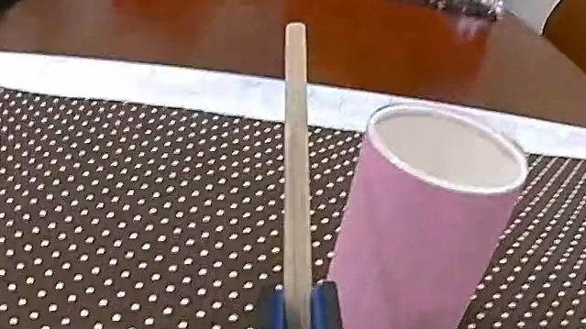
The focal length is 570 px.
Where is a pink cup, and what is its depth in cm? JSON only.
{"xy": [425, 244], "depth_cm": 24.1}
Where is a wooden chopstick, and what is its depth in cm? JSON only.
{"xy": [298, 157], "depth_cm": 15.3}
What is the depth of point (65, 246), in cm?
30.4
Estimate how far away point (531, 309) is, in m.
0.321
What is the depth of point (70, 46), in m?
0.542
